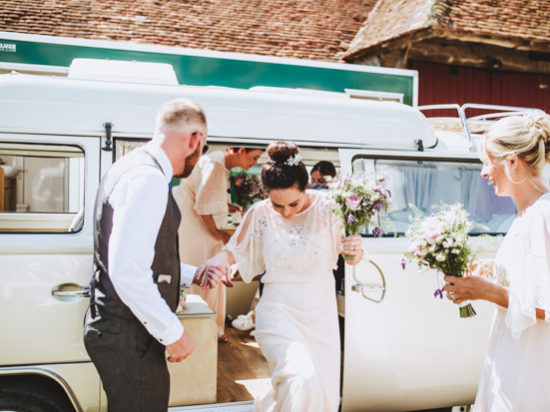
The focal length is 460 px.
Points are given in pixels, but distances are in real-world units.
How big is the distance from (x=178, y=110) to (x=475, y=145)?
2469mm

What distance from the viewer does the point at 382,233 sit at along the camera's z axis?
3.40 m

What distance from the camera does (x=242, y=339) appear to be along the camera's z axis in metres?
4.99

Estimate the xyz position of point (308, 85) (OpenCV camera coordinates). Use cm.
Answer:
(45, -160, 617)

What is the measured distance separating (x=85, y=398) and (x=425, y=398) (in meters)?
2.33

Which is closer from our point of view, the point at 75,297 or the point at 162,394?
the point at 162,394

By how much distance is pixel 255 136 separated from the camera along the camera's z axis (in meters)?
3.14

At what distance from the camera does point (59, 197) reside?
12.1 meters

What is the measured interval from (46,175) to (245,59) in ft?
27.2

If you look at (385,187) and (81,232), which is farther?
(385,187)

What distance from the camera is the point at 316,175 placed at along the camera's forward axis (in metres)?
4.56

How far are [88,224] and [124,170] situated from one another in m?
0.86

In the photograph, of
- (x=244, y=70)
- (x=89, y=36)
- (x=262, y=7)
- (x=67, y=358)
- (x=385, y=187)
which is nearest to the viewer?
(x=67, y=358)

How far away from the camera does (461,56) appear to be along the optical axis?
426 inches

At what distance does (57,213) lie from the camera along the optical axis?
199 inches

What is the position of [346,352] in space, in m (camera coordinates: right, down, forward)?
(0.49, 1.00, 3.17)

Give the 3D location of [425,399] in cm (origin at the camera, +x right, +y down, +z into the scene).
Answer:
(111, 142, 340)

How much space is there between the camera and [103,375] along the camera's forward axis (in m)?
2.20

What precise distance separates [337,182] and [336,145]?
1.57ft

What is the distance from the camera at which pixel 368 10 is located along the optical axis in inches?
521

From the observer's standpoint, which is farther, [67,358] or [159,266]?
[67,358]

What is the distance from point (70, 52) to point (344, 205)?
13.9 ft

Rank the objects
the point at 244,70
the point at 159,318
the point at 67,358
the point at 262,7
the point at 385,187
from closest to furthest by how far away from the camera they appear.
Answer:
1. the point at 159,318
2. the point at 67,358
3. the point at 385,187
4. the point at 244,70
5. the point at 262,7
